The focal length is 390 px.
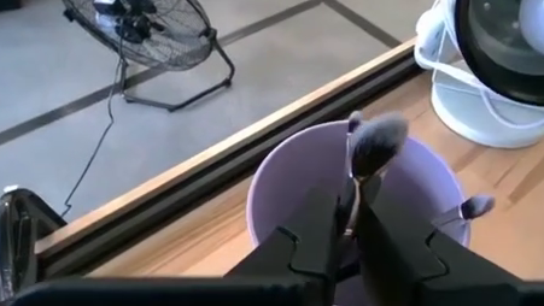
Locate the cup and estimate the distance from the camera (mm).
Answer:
(294,187), 158 mm

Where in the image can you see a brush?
(368, 151)

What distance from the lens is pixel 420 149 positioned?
0.482ft

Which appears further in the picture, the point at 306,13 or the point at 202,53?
the point at 306,13

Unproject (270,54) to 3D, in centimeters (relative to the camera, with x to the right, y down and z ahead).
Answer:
(-0.3, -45.9, 181.4)

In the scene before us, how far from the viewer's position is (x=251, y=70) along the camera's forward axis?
5.746ft

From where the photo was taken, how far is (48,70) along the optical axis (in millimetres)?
1871

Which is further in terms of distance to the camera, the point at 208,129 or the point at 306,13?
the point at 306,13

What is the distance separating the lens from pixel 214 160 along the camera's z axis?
0.298m

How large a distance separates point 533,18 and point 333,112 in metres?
0.159

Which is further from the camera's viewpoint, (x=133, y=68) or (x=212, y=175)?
(x=133, y=68)

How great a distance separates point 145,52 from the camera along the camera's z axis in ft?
5.049

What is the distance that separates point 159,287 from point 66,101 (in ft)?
6.217

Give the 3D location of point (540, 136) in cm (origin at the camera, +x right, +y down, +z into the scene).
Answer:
(21.6, -1.3, 29.3)

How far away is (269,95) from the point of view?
5.358ft

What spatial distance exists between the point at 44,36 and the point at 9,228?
2.155 meters

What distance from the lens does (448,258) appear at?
0.204 feet

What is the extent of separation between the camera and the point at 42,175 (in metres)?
1.467

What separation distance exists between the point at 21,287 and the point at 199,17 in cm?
127.5
